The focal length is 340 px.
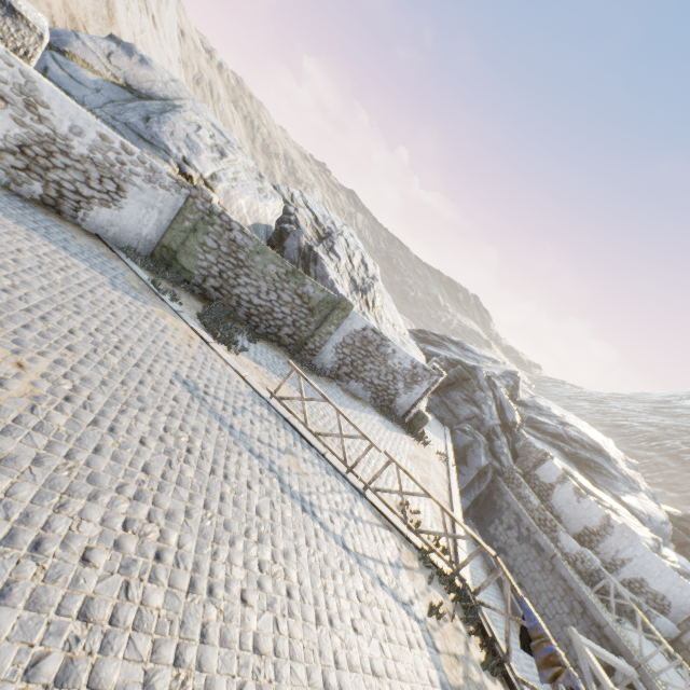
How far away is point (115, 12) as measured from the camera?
28.0 meters

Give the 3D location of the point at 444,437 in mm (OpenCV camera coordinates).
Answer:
(6066, 5607, 20984)

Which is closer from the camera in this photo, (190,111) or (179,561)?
(179,561)

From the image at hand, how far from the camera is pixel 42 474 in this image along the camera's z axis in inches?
165

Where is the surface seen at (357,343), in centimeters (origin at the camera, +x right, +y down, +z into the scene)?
(53, -7, 1478)

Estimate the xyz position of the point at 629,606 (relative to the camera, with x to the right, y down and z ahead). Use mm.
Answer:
(13175, 12125, 16000)

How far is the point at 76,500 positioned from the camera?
13.8 feet

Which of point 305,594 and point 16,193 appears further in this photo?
point 16,193

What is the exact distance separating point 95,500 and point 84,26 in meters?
35.3

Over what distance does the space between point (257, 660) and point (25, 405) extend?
14.8ft

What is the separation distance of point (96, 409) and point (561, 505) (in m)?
22.3

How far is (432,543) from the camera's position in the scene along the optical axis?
9.25 m

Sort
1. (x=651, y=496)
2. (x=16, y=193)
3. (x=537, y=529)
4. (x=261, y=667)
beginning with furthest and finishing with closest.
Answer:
(x=651, y=496) > (x=537, y=529) > (x=16, y=193) > (x=261, y=667)

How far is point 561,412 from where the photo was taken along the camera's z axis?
35094 millimetres

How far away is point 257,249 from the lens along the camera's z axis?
12453 mm

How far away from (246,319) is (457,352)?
962 inches

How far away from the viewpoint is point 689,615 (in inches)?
648

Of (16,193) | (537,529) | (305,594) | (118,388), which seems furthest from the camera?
(537,529)

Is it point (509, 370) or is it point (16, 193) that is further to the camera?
point (509, 370)

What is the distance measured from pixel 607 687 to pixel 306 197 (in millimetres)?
26397

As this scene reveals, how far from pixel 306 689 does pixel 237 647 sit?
1029mm

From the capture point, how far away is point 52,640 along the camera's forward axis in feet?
10.2

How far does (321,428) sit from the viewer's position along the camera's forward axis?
412 inches
